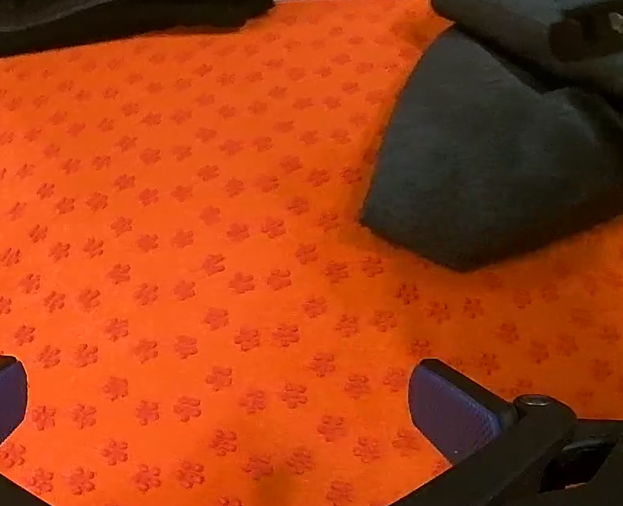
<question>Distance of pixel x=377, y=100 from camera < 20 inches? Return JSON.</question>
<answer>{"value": true}</answer>
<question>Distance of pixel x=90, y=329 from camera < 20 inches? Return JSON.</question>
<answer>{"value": true}</answer>
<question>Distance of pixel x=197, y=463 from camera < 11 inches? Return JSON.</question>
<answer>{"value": true}</answer>
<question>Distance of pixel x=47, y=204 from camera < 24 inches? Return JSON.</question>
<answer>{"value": true}</answer>
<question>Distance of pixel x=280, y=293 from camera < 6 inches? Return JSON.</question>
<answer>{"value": false}</answer>
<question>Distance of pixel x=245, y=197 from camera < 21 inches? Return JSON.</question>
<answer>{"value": true}</answer>
